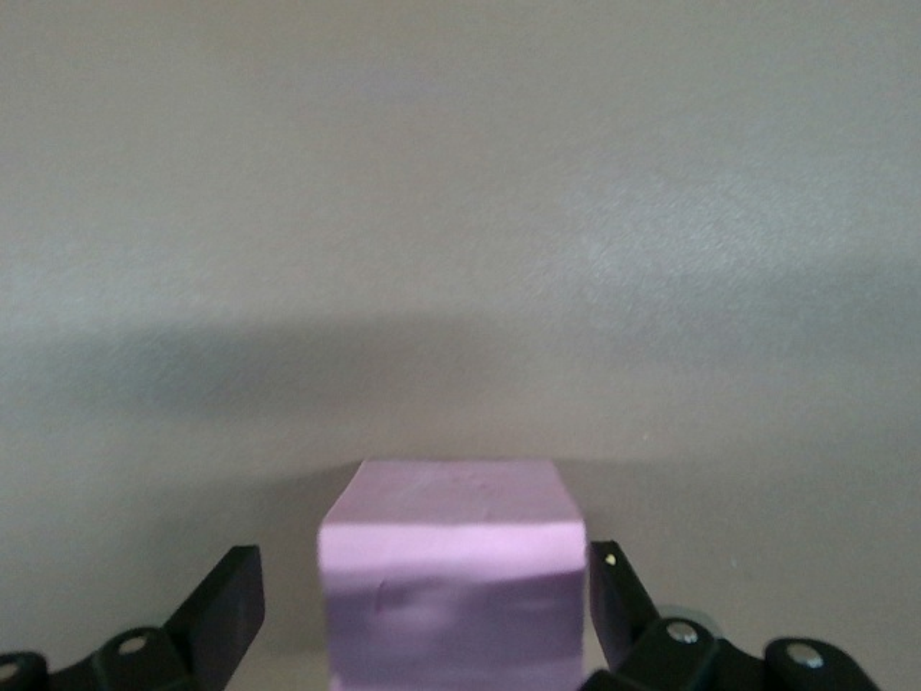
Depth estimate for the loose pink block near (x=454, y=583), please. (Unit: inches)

approximately 5.1 in

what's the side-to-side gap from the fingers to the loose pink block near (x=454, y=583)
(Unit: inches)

right by 0.3 in

